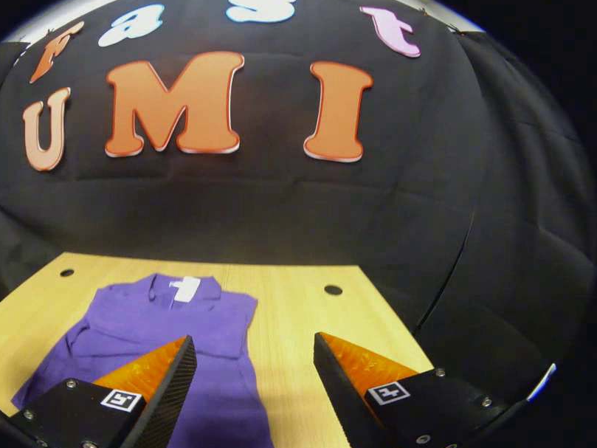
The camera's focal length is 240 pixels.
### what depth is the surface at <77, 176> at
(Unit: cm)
43.7 centimeters

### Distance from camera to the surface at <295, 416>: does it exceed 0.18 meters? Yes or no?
Yes

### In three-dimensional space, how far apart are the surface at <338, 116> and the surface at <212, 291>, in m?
0.576 meters

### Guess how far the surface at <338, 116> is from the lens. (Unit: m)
0.519 meters

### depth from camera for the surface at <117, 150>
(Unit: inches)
17.2 inches

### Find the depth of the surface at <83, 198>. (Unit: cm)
47.4 centimeters

